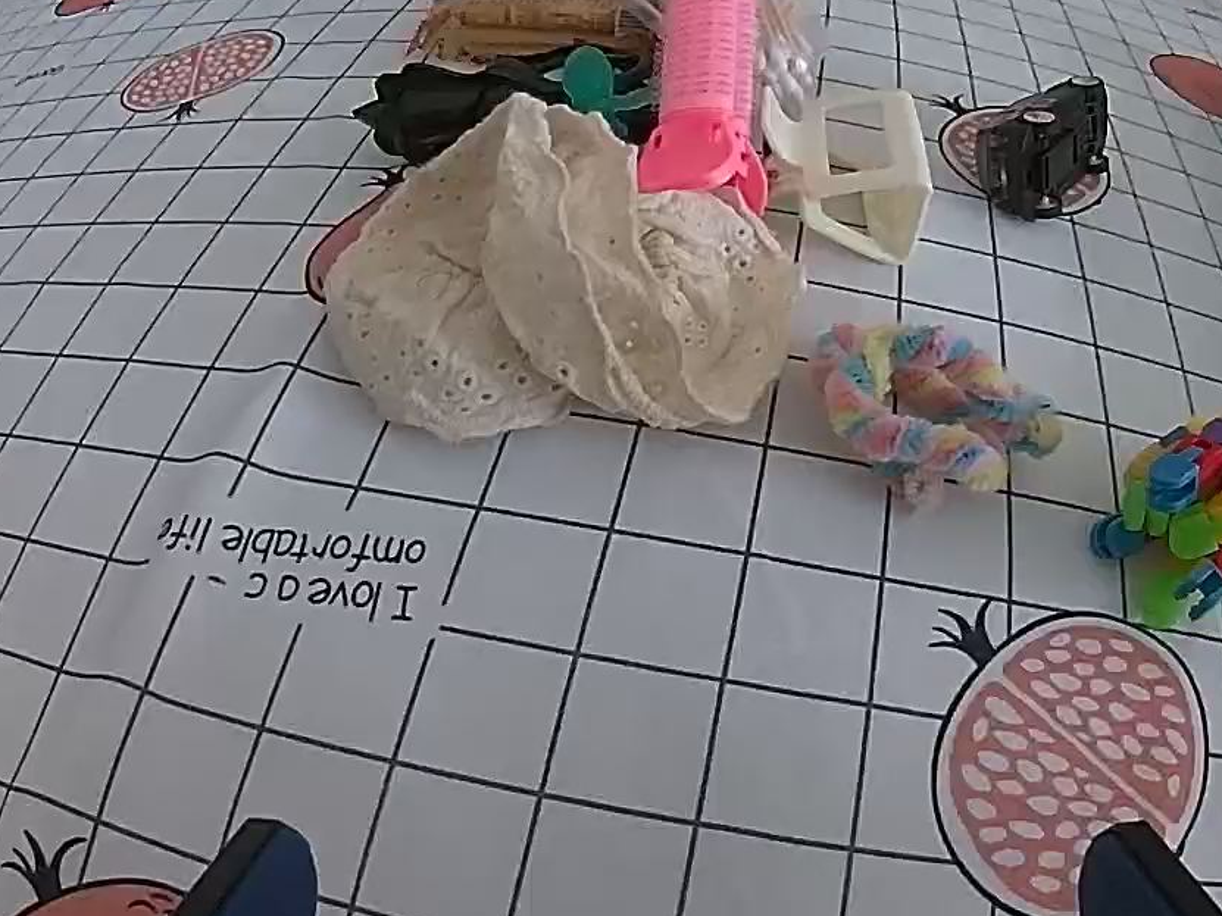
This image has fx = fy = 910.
If the robot shifts sideways to the camera's right, does it go away from or toward the pastel braided scrunchie at [921, 405]?

Toward.

Splitting the photo down the middle, which half would be safe to throw away if the pastel braided scrunchie at [921, 405] is needed, left or right?

Left.

If the photo were cut vertically halfway between the pink hair roller at [700, 146] and the colourful block toy at [1208, 497], would the colourful block toy at [1208, 497] be on the left or right piece?

Right.

A bar sliding in from the right side of the image would reach which one last, the colourful block toy at [1208, 497] or the pink hair roller at [700, 146]?

The pink hair roller.

